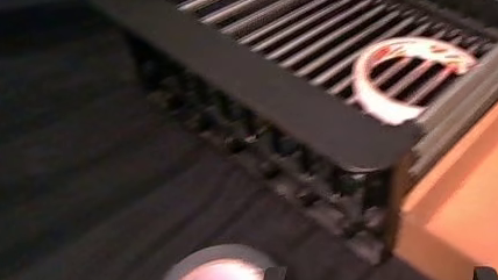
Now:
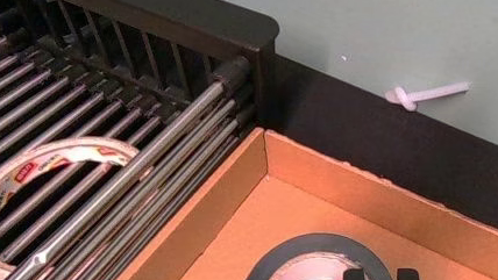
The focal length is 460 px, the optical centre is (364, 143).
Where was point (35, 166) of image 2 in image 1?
[386, 52]
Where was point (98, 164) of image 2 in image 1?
[423, 61]
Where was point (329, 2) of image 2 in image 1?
out of view
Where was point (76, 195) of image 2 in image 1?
[415, 76]
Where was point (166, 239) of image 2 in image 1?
out of view
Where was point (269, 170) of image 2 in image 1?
out of view
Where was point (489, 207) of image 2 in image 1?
out of view
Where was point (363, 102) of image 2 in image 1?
out of view
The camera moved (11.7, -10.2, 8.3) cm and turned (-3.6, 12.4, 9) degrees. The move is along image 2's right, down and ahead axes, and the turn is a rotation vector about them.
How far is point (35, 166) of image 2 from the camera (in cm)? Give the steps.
Same point in image 1: (386, 52)
Lens distortion: small
Corrected for the turn = (386, 52) rotated by (3.6, -12.4, -9) degrees = (268, 25)
Disparity in x = 268 - 35 = 233 px
Pixels from centre = 268 - 364 = -96 px
Depth = (focal length × move right - pixels from centre × move ahead) / disparity = (460 × 11.7 - (-96) × 8.3) / 233 = (5382 - (-796.8)) / 233 = 6178.8 / 233 = 26.5 cm
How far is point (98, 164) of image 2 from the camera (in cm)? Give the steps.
Same point in image 1: (423, 61)
Lens distortion: small
Corrected for the turn = (423, 61) rotated by (3.6, -12.4, -9) degrees = (307, 30)
Disparity in x = 307 - 98 = 209 px
Pixels from centre = 307 - 364 = -57 px
Depth = (focal length × move right - pixels from centre × move ahead) / disparity = (460 × 11.7 - (-57) × 8.3) / 209 = (5382 - (-473.1)) / 209 = 5855.1 / 209 = 28.0 cm
